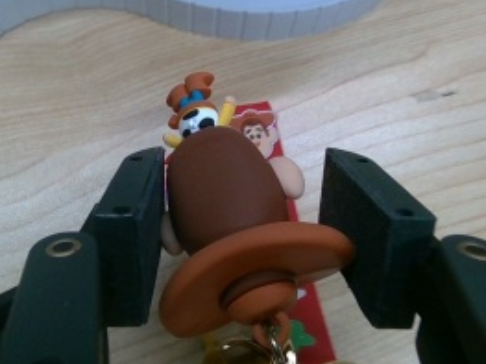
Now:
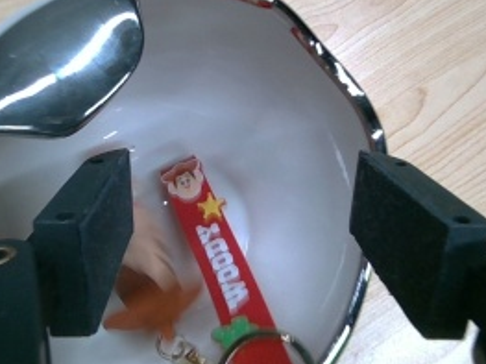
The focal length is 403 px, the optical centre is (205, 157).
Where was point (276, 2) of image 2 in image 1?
out of view
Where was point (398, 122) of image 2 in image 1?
out of view
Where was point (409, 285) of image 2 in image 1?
on the gripper
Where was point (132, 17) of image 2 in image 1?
out of view
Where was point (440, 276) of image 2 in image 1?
on the gripper
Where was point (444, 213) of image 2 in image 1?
on the gripper
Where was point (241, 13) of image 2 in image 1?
out of view
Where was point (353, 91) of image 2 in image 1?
out of view
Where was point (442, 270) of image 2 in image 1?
on the gripper
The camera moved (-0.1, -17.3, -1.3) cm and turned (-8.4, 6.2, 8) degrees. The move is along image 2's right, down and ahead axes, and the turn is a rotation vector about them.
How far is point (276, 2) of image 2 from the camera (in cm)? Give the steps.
Match in image 1: out of view, so can't triangulate
Estimated depth ~ 11.0 cm
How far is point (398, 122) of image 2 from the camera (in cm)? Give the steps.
Match in image 1: out of view, so can't triangulate
Estimated depth ~ 21.8 cm
